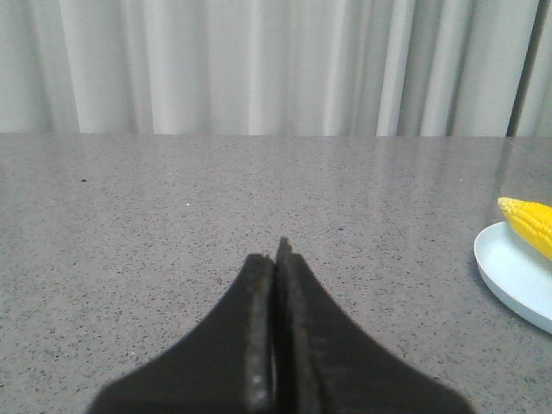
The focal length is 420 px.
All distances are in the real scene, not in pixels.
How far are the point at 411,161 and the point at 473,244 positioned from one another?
24.1cm

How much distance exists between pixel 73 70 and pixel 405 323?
659mm

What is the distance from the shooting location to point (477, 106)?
0.790 m

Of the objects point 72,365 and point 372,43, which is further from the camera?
point 372,43

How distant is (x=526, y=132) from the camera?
2.623 feet

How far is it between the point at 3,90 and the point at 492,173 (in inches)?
31.97

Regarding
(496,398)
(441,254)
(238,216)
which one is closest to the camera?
(496,398)

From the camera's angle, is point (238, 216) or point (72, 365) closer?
point (72, 365)

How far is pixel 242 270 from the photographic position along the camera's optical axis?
0.108 m

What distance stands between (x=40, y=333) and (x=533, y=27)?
82.7 centimetres

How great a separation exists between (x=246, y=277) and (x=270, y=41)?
0.670m

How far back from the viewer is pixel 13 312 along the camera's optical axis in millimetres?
346

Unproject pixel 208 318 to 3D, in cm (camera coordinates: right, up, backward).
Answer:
(-1.3, -2.6, -8.3)

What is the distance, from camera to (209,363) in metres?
0.067

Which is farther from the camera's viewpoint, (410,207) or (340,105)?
(340,105)

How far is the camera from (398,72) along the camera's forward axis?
0.739 metres

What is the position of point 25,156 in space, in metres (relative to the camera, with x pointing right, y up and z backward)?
(-0.389, 0.048, -0.660)

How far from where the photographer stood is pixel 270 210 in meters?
0.513

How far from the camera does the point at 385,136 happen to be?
0.784 m

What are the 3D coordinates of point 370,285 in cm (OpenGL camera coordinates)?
(8.5, -8.9, -38.3)

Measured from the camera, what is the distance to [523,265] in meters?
0.408

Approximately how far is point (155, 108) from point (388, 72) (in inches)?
16.40

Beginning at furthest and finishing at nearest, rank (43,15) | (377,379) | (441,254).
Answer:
(43,15) → (441,254) → (377,379)
